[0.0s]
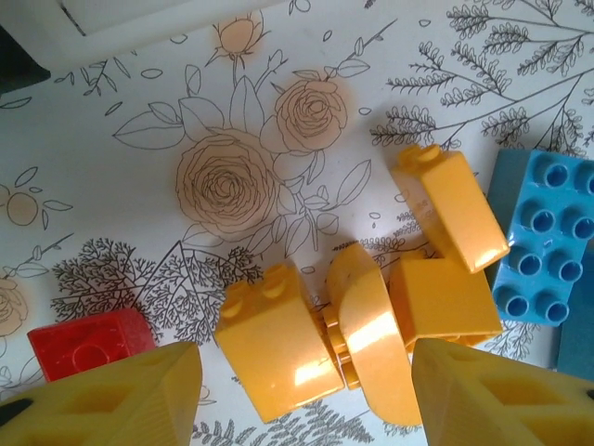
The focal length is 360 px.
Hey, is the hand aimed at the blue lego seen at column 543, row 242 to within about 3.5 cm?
no
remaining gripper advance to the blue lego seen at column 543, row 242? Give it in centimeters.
4.6 cm
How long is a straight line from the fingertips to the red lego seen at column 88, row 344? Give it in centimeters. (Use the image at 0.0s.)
8.2 cm
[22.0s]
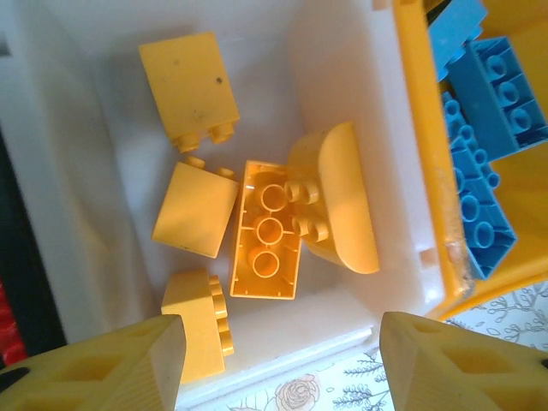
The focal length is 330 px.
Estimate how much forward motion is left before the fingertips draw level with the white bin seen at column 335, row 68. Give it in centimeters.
7.7 cm
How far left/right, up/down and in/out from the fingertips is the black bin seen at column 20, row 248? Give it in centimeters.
7.0 cm left, 2.3 cm up, 0.5 cm forward
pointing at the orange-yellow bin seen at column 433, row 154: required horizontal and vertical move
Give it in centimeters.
5.2 cm right, 3.8 cm up
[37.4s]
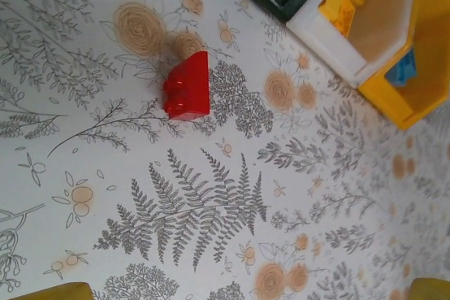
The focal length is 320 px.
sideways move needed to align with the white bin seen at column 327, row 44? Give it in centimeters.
8.1 cm right
